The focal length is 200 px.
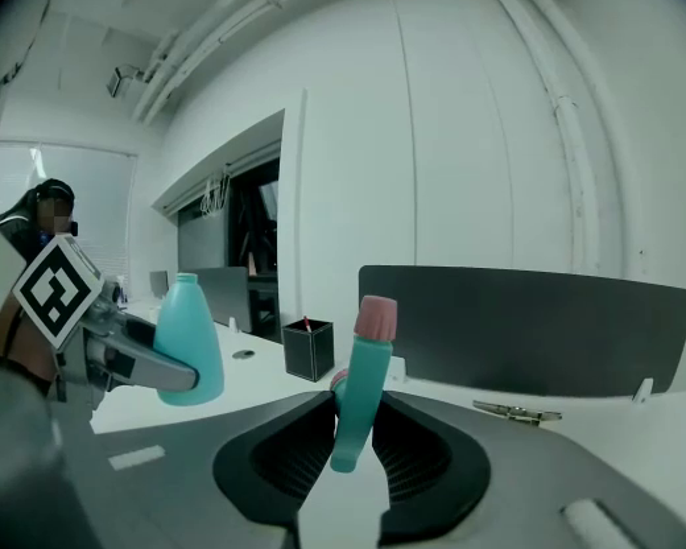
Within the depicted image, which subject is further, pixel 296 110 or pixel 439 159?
pixel 296 110

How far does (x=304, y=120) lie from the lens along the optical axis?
0.747m

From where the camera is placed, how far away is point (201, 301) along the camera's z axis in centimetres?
19.5

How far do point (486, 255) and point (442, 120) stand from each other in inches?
18.17

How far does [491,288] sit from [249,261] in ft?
4.984

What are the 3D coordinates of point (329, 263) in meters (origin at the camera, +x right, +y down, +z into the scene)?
(-0.052, -0.042, 0.737)

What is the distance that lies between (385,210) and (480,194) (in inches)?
11.82

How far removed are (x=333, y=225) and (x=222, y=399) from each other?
2.026ft

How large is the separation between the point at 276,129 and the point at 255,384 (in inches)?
44.09

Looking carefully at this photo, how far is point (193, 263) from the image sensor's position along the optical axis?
1.782 metres

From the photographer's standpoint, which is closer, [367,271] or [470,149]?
[367,271]

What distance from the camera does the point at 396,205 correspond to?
0.615m

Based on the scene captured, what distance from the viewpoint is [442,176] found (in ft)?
1.789

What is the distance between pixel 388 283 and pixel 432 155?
473 millimetres

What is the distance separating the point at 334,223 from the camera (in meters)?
0.716

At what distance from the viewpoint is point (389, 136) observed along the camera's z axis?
0.604 m

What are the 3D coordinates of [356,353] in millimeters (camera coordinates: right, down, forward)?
(6, 32, 78)

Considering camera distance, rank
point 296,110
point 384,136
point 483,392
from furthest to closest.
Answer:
point 296,110 → point 384,136 → point 483,392

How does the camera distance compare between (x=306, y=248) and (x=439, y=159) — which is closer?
(x=439, y=159)

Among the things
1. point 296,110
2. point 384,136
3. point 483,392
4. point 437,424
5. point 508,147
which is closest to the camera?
point 437,424

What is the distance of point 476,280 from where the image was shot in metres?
0.306

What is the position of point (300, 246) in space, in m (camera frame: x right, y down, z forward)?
(-0.172, -0.114, 0.791)

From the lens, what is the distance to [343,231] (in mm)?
703
